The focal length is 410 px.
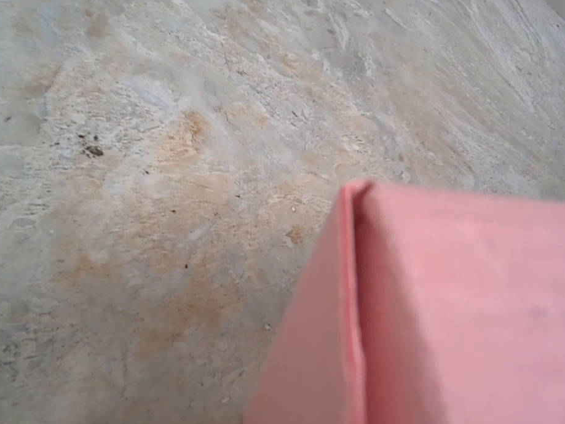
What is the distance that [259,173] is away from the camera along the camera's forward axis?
0.183 metres

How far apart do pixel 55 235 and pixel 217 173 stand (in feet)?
0.216

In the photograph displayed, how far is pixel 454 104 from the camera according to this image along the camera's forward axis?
0.295 meters

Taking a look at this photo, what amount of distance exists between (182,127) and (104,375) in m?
0.099

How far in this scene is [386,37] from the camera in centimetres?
30.3

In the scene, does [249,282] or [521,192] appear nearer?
[249,282]

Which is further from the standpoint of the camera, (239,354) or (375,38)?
(375,38)

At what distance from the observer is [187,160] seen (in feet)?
0.555

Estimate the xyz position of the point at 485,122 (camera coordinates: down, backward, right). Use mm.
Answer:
(-58, -301, 143)

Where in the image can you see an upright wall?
[310,383]

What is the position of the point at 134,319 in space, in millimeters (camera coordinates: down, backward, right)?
(32, -127, -47)

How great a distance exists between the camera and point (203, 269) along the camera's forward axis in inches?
5.78

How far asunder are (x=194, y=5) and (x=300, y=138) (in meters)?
0.091

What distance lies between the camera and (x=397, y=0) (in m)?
0.343

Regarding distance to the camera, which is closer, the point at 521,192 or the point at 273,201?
the point at 273,201

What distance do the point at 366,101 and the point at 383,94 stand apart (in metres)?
0.019

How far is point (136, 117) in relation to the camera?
169 millimetres

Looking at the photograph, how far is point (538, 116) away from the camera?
0.347 m
